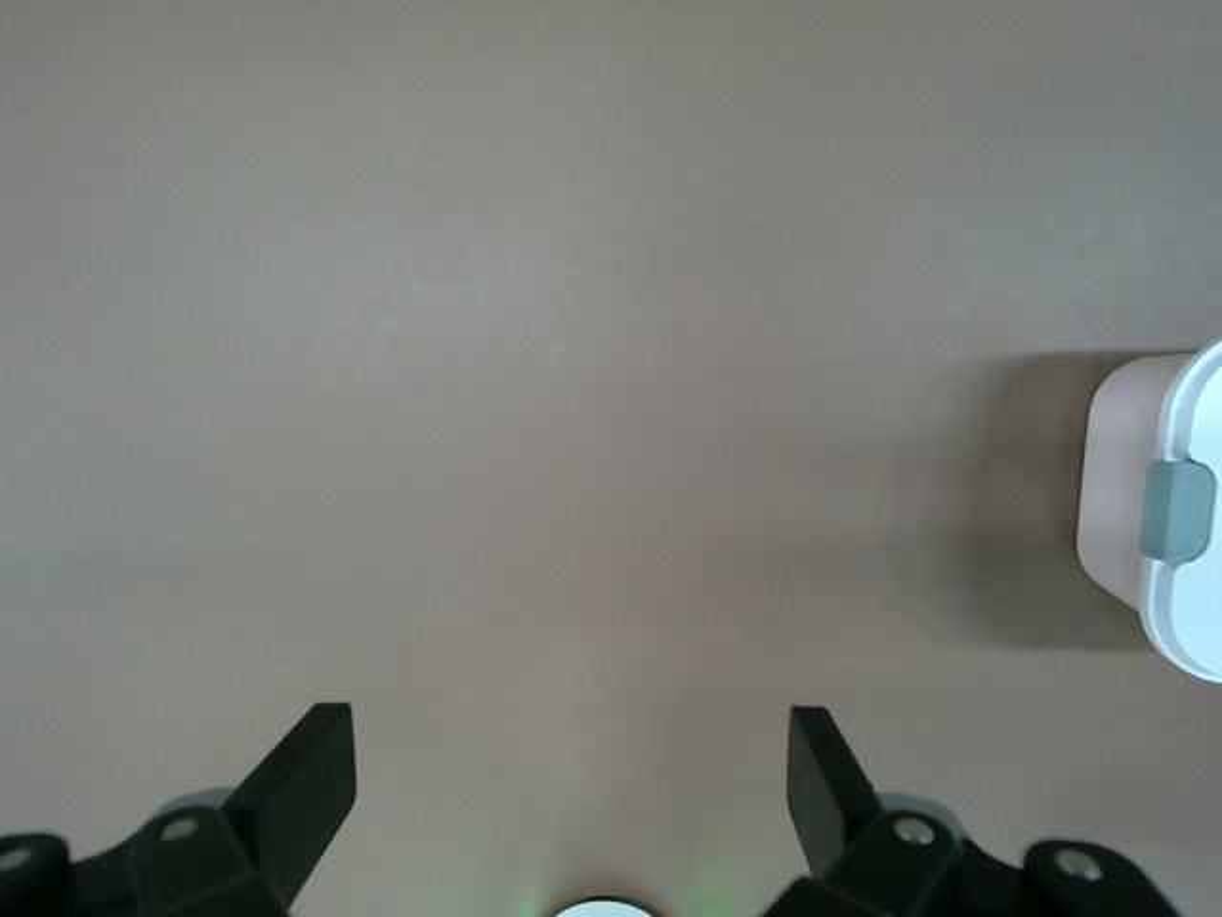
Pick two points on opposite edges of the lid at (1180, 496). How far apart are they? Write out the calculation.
Physical size ≈ 19.7 cm
Edges: (1180, 373), (1180, 667)
Apparent size = 667 - 373 = 294 px
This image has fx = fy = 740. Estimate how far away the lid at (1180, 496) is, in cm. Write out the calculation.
Depth = focal length × physical size / apparent size = 740 × 19.7 / 294 = 49.6 cm
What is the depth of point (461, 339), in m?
0.636
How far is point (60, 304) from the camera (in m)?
0.651
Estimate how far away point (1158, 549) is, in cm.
47.5
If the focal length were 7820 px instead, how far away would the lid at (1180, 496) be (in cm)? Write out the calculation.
Depth = focal length × physical size / apparent size = 7820 × 19.7 / 294 = 524.0 cm
